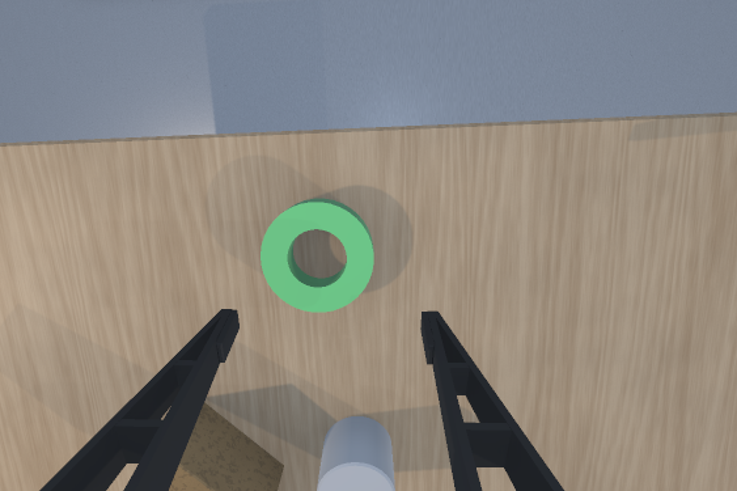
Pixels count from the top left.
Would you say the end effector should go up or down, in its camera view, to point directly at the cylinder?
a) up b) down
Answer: b
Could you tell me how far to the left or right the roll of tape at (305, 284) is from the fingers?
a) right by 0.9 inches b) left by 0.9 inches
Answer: b
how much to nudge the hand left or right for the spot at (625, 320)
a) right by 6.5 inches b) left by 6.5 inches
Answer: a
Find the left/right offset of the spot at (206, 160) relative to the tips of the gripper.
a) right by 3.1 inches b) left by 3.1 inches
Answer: b
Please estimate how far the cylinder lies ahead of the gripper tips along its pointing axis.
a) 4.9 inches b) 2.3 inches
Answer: b
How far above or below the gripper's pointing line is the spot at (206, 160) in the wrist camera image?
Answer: Up by 0.4 inches
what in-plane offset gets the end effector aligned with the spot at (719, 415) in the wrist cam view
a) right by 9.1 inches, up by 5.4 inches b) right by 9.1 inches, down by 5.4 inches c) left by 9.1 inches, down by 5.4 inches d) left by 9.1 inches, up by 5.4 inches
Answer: b
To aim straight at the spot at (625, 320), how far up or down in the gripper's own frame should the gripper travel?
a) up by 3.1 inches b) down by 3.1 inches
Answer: b
